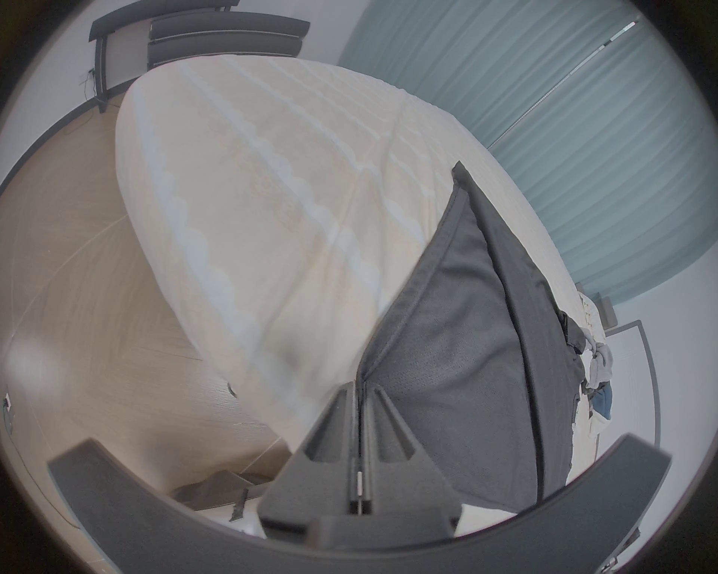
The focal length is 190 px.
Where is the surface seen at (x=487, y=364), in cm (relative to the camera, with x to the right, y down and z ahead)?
(12.1, 7.3, 15.2)

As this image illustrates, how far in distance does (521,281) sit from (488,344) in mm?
151

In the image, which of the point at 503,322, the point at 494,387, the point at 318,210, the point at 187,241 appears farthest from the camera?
the point at 503,322

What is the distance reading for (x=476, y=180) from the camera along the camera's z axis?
1.098ft

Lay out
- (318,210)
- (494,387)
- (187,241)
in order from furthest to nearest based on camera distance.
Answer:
(494,387), (318,210), (187,241)

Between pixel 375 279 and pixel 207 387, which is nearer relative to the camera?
pixel 375 279

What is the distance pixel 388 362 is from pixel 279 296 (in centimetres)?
7.7

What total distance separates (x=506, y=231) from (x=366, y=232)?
28.9 cm

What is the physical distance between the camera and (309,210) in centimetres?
11.7

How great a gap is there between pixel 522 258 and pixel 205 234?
40.5cm

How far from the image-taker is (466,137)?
23.72 inches

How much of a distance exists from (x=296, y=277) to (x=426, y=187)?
18.6 cm

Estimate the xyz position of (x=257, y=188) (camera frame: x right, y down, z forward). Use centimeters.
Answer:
(-6.3, -6.2, 10.7)

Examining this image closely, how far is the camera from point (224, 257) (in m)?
0.087

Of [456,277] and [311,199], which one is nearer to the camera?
[311,199]

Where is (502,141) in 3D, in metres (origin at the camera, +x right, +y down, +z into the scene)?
(1.011, -1.018, 0.956)

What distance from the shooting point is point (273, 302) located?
0.091m

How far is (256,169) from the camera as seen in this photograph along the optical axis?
111 millimetres

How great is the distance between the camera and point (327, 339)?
9.4 centimetres

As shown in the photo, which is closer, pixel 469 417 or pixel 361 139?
pixel 469 417

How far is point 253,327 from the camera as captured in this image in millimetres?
84

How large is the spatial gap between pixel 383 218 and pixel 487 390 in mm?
176

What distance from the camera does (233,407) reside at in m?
0.361
